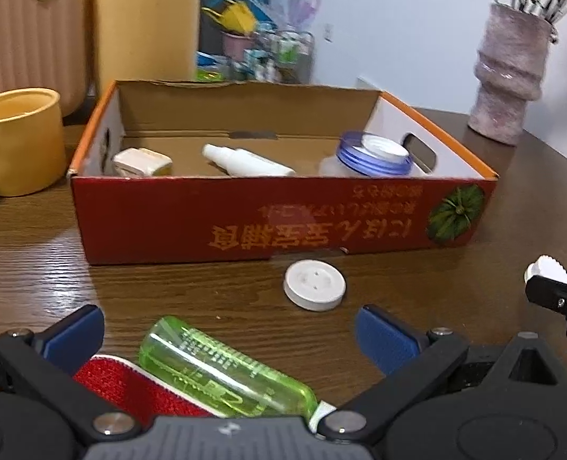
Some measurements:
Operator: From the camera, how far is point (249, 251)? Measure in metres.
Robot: 0.275
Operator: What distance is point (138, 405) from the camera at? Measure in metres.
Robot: 0.150
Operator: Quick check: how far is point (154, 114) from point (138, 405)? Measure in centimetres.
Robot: 34.7
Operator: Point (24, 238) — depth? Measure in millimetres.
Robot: 259
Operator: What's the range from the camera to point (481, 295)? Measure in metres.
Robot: 0.288
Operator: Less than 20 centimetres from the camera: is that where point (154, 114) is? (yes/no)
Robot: no
